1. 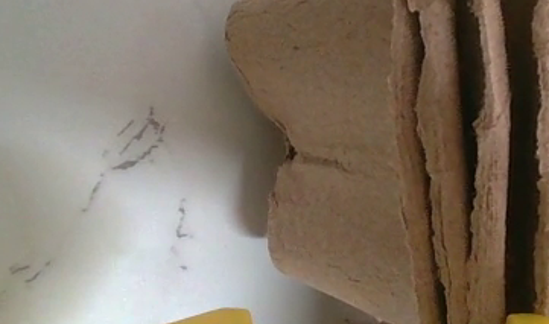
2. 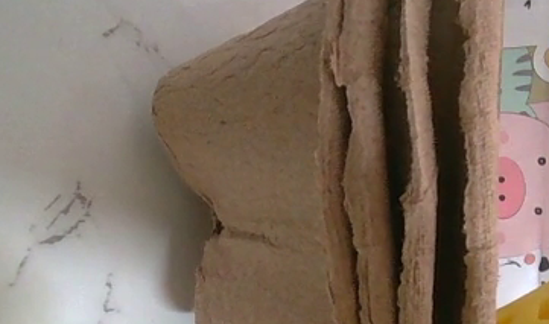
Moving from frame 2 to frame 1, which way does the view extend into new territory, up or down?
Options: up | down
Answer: down
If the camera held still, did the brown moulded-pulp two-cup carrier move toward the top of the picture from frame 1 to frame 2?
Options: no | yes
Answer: no
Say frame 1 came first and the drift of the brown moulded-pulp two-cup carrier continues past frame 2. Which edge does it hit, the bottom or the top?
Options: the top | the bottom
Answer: the bottom
